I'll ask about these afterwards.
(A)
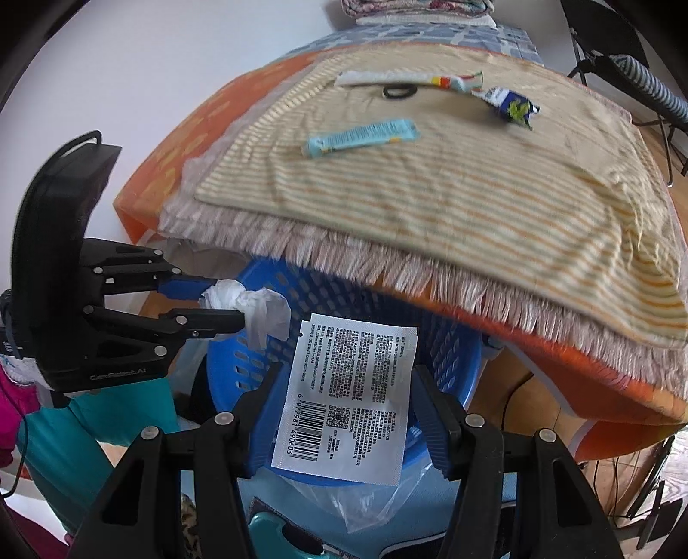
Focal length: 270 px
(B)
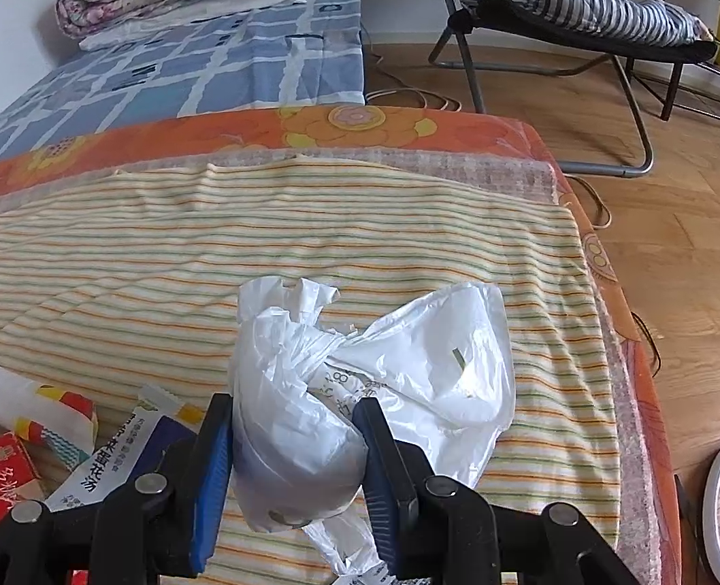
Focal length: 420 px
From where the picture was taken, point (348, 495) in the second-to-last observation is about 33.2 cm away.
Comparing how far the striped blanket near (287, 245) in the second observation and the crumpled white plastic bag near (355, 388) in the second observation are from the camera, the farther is the striped blanket.
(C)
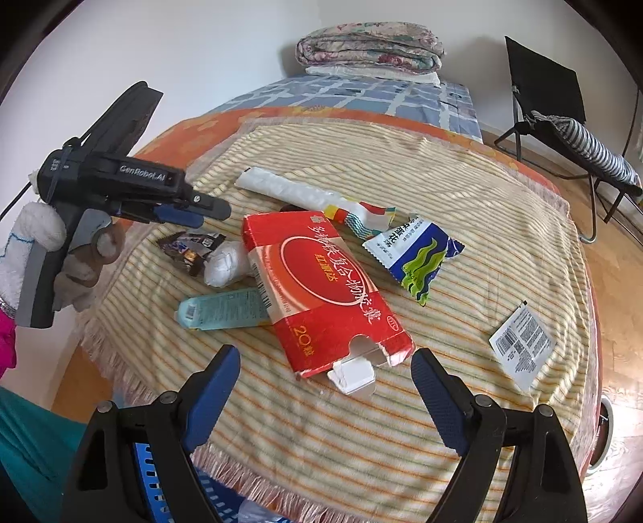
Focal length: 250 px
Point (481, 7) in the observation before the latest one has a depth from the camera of 64.0 cm.
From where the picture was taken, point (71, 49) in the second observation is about 101.8 cm away.
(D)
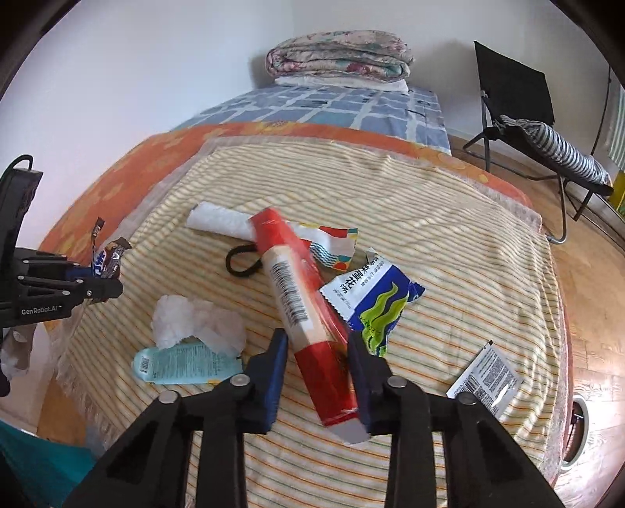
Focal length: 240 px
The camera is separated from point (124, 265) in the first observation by 13.6 cm.
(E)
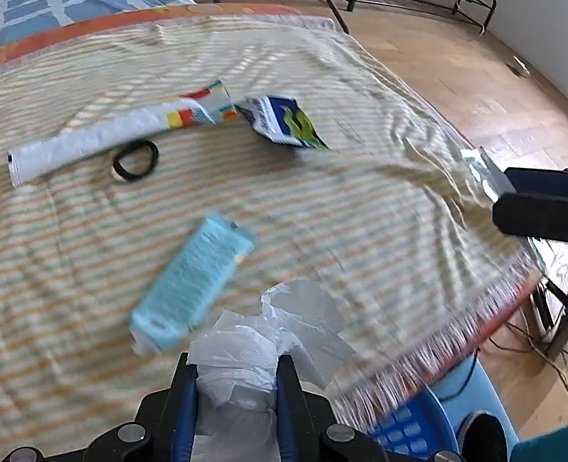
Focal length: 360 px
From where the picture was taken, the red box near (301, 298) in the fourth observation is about 13.0 cm away.
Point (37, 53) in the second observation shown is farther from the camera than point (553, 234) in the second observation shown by 57.1 cm.
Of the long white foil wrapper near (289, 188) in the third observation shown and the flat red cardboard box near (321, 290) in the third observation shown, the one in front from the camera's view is the flat red cardboard box.
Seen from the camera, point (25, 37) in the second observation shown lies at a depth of 79.8 cm.
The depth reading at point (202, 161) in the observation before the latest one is 37.8 cm.
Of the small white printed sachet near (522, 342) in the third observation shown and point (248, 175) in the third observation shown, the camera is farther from point (248, 175) in the third observation shown.
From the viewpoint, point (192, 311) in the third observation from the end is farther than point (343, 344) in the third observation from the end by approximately 4.2 cm.
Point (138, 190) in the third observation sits 13.0 cm from the camera.
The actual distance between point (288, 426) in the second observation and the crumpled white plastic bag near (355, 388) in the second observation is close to 2.8 cm.
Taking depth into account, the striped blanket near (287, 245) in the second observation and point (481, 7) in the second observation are 68.8 cm apart.
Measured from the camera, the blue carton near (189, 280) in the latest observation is 20.9 cm away.
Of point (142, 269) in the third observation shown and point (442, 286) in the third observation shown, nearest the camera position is point (442, 286) in the third observation shown.
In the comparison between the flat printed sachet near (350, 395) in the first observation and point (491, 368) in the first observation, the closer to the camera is the flat printed sachet near (350, 395) in the first observation.
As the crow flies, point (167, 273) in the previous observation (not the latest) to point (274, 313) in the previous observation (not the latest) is 13.3 cm.
